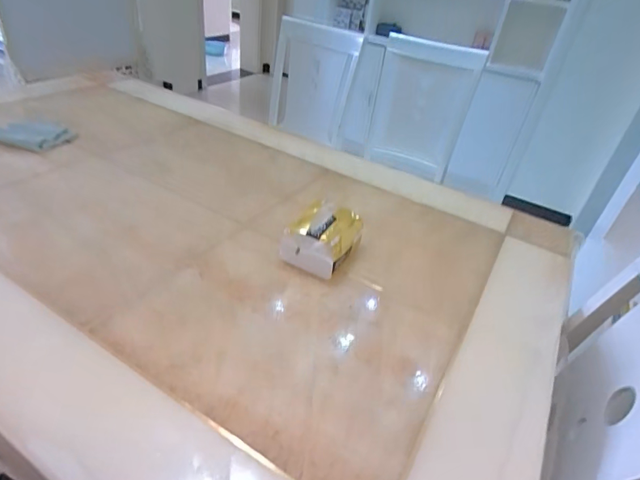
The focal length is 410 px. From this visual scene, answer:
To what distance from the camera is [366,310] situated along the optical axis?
0.587 m

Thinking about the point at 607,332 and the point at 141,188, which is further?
the point at 141,188

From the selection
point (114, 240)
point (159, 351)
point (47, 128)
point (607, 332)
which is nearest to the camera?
point (159, 351)

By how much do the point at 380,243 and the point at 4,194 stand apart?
27.50 inches

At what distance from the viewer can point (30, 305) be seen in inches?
21.40

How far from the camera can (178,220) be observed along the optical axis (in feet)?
2.422

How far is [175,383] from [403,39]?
6.419ft

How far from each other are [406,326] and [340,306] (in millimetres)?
96

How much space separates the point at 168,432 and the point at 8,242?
453mm

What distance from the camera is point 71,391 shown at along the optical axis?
451 millimetres

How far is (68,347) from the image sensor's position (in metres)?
0.496

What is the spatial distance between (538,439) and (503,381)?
0.240 ft

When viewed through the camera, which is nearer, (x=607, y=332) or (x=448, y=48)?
(x=607, y=332)

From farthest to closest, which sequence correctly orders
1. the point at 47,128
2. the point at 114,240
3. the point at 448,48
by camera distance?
1. the point at 448,48
2. the point at 47,128
3. the point at 114,240

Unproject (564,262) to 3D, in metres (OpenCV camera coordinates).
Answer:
(0.469, 0.042, 0.789)

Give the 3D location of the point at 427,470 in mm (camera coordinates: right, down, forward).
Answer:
(108, 232, 415)

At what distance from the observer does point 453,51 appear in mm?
1892

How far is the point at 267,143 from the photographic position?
1.047 meters

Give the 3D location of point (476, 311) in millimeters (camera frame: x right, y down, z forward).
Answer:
(235, 107, 618)

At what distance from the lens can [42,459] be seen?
1.286ft

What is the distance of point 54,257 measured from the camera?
631 mm

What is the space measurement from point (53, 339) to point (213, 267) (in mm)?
224

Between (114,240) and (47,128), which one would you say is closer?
(114,240)
